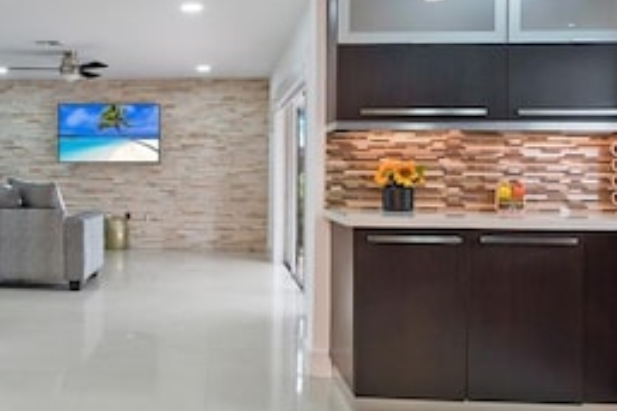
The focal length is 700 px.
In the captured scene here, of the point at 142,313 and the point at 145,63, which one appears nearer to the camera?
the point at 142,313

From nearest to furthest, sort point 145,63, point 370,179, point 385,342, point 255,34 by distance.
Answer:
point 385,342, point 370,179, point 255,34, point 145,63

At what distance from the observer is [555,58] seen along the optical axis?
3757mm

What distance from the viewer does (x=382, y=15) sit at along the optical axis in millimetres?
3667

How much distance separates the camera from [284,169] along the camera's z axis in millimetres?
8525

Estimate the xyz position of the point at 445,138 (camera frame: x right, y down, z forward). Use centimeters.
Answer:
(69, -37, 404)

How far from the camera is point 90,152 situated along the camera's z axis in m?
9.34

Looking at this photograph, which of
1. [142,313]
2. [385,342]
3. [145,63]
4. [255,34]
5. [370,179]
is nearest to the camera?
[385,342]

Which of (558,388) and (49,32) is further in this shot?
(49,32)

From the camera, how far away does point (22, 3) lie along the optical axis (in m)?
5.13

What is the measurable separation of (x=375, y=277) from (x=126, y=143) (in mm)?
6758

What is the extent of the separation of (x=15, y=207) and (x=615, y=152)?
4785mm

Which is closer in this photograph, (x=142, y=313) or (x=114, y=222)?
(x=142, y=313)

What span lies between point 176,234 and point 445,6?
665 centimetres

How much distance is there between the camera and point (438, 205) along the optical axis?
4.05 m

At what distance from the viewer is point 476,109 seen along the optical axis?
373 centimetres

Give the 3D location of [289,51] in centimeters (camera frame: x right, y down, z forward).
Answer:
(-24, -161, 738)

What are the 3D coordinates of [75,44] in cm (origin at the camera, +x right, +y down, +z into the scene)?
(-244, -170, 696)

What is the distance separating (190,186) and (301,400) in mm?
6390

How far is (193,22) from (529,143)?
3.27m

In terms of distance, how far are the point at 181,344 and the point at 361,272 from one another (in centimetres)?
165

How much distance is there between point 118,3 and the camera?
5360mm

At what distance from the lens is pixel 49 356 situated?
158 inches
